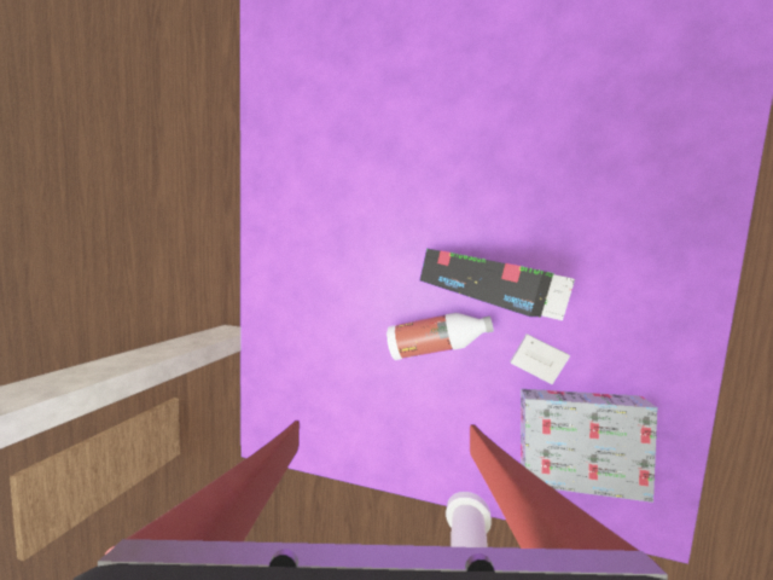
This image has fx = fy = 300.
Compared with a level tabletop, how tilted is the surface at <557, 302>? 0 degrees.
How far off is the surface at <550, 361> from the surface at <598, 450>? 161 mm.
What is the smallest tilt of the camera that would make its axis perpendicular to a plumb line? 75 degrees.
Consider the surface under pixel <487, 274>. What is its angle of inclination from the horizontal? 39 degrees.
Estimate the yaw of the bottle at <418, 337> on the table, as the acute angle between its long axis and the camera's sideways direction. 15 degrees.
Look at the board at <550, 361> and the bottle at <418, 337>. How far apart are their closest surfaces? 63 mm.
